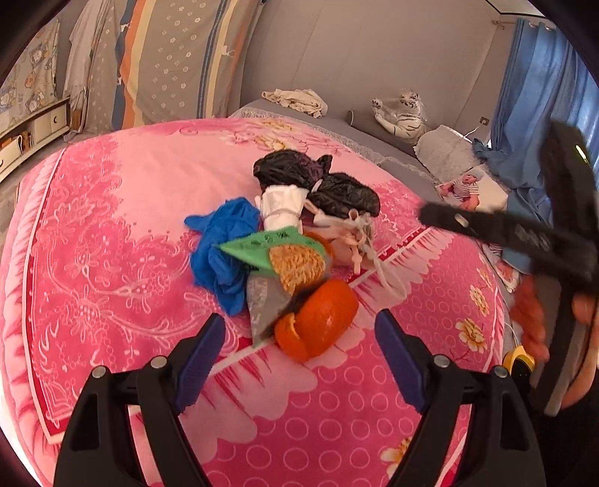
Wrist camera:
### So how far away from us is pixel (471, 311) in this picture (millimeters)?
229mm

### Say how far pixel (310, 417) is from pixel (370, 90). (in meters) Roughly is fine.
2.42m

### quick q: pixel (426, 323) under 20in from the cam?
yes

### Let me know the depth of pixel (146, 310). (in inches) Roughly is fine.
5in

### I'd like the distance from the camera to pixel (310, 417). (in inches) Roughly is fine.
5in

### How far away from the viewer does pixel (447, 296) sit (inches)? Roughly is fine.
9in

